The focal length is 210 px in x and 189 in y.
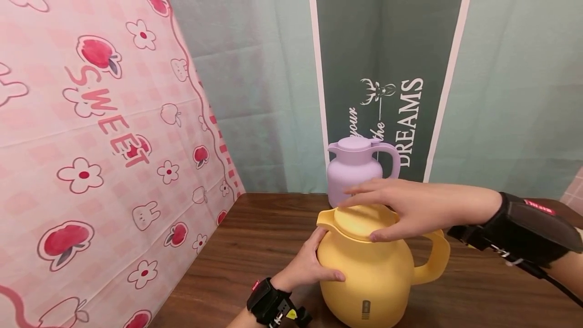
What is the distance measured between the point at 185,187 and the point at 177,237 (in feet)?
0.470

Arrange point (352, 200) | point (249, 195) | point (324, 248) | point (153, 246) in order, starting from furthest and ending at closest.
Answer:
point (249, 195) > point (153, 246) > point (324, 248) > point (352, 200)

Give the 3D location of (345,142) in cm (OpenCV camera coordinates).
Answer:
(16.3, -6.7, 58.7)

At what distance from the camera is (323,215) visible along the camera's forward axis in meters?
0.351

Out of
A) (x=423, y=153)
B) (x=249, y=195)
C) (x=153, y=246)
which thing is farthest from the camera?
(x=249, y=195)

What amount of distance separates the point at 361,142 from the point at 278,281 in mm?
422

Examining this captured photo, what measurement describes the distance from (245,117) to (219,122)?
3.69 inches

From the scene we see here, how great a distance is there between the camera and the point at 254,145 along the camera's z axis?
0.716 m

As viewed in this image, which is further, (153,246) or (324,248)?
(153,246)

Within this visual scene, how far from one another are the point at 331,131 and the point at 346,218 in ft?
1.330

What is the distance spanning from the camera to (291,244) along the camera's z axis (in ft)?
1.916

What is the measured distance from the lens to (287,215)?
0.709 metres

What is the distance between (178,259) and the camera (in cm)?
54.7

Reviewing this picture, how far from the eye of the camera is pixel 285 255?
21.96 inches

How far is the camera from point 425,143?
61.3 centimetres

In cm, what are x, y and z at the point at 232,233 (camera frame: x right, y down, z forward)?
(-16.8, 23.9, 65.4)

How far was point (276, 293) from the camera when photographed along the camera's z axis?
1.119ft

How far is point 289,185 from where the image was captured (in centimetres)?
80.5

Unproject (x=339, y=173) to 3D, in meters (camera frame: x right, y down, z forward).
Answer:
(0.148, 0.027, 0.595)

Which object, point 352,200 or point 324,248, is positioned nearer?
point 352,200

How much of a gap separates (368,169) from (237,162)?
1.498 ft

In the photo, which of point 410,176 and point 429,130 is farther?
point 410,176

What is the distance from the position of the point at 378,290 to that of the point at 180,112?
593 millimetres
